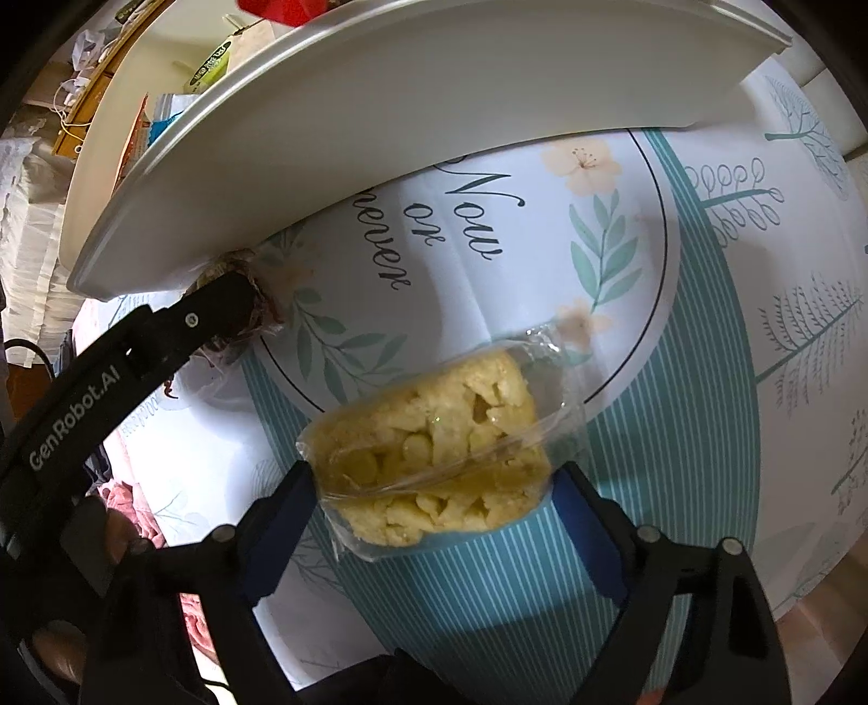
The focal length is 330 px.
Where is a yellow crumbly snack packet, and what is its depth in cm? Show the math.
Position in the image: (444, 451)
Edge pixels: (402, 386), (461, 531)
Span in pixels = √((461 − 402)² + (531 − 386)²) = 157 px
Actual span ≈ 5.2 cm
Distance from the camera = focal length × actual span / span in pixels = 330 × 5.2 / 157 = 10.9 cm
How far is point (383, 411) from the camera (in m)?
0.108
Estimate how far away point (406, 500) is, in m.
0.103
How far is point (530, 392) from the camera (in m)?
0.111
